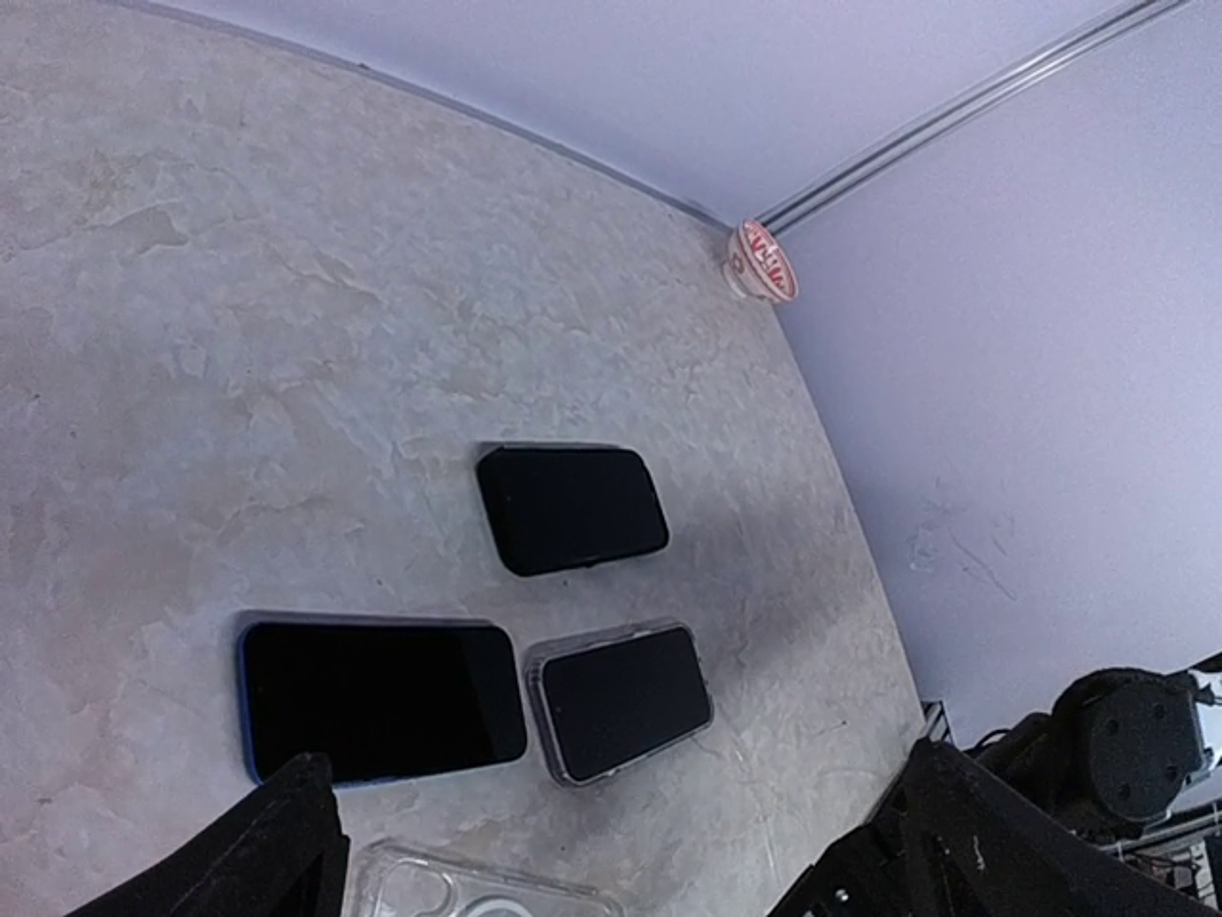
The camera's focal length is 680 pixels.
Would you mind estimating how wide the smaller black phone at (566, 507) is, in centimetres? 7.6 cm.
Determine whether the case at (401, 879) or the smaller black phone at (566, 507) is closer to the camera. The case.
